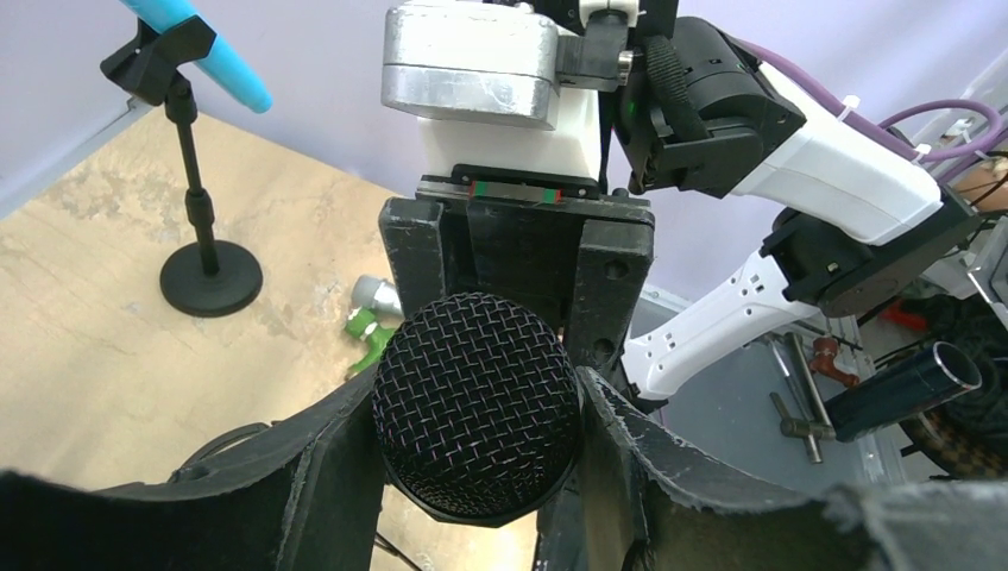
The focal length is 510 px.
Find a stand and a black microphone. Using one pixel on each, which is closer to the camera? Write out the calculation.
Stand: at (212, 273), depth ≈ 61.1 cm
Black microphone: at (477, 393), depth ≈ 11.2 cm
Comparison: 11.2 < 61.1
Closer: black microphone
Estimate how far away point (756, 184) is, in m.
0.291
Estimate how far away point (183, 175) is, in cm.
70.4
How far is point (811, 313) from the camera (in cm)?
44.0
